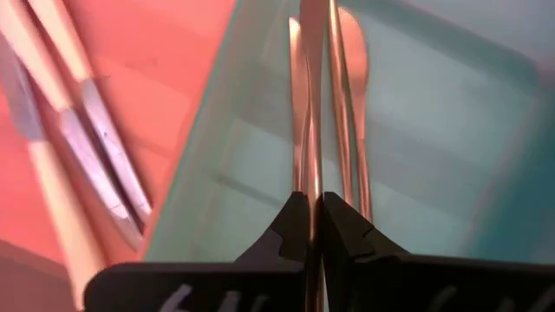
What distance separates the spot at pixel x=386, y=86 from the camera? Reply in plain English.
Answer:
The spot at pixel x=386, y=86 has a depth from the camera of 0.175 meters.
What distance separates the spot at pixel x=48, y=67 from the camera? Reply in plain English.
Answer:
The spot at pixel x=48, y=67 has a depth from the camera of 0.171 meters.
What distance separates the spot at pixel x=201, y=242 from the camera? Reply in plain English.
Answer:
The spot at pixel x=201, y=242 has a depth from the camera of 0.191 meters.
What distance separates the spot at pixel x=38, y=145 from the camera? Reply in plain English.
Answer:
The spot at pixel x=38, y=145 has a depth from the camera of 0.178 meters.
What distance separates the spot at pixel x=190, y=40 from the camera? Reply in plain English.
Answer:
The spot at pixel x=190, y=40 has a depth from the camera of 0.172 meters.
